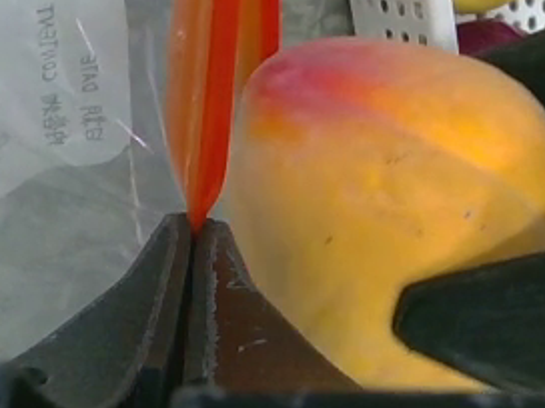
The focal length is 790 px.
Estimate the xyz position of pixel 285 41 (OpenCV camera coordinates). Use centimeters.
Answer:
(0.5, -6.8, 32.4)

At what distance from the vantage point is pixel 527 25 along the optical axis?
38.0cm

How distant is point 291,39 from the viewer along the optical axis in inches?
12.79

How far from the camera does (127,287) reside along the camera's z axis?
10.7 centimetres

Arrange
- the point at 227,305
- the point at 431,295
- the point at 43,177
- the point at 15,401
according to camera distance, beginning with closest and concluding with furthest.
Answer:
the point at 15,401, the point at 227,305, the point at 431,295, the point at 43,177

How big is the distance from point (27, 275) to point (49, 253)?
1.1 cm

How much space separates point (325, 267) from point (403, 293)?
0.049 feet

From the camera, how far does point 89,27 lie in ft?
0.929

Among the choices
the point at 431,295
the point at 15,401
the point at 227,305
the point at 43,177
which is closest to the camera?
the point at 15,401

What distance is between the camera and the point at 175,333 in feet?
0.302

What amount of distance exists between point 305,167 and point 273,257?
1.9 cm

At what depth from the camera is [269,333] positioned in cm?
9.2

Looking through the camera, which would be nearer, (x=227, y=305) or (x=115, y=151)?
(x=227, y=305)

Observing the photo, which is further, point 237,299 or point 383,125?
point 383,125

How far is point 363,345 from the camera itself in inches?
5.81

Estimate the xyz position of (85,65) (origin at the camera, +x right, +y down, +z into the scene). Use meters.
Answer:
(-0.070, -0.052, 0.286)

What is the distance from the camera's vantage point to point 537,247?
0.145 m

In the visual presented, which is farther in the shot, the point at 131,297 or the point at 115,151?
the point at 115,151

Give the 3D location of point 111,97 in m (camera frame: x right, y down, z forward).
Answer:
(-0.061, -0.041, 0.294)

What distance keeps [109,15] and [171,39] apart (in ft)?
0.088

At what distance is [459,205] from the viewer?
143mm

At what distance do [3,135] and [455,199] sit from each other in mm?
189

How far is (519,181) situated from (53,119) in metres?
0.190
